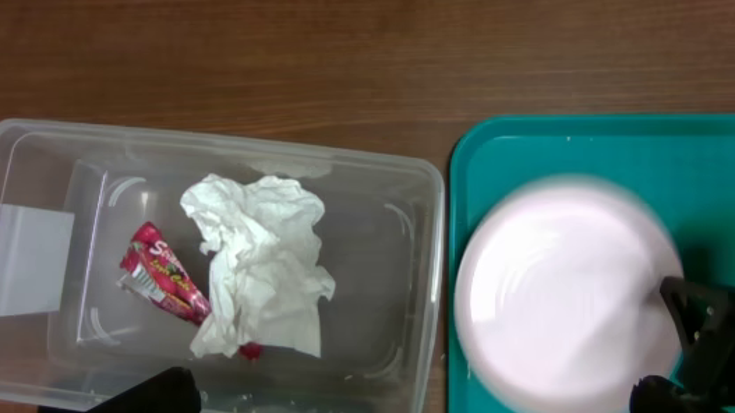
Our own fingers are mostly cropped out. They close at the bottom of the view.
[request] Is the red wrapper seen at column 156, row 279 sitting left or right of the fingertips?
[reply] left
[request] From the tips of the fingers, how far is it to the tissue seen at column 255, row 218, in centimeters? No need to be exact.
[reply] 29
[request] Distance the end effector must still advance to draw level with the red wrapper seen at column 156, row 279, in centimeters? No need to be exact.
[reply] 23
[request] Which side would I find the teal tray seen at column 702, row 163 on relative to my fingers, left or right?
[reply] right
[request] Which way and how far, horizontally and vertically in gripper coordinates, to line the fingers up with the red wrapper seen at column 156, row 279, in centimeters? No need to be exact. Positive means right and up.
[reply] -20, -12
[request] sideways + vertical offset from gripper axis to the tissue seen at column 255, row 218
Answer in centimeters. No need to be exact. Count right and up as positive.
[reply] -12, -7
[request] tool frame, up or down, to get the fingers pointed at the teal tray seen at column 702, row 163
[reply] down
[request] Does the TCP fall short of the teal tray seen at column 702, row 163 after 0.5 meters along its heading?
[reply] No
